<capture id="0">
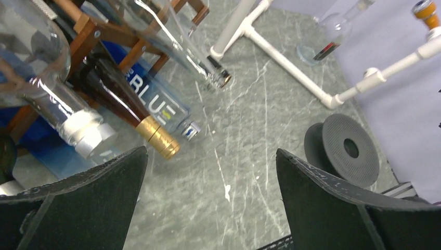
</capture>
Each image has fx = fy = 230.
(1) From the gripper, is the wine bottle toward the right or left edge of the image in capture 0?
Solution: Left.
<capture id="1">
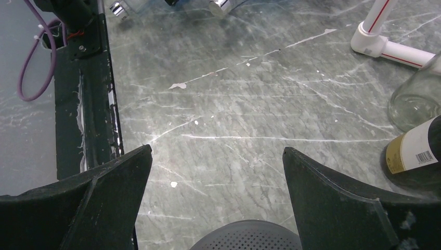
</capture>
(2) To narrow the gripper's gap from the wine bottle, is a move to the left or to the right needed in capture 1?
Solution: Right.
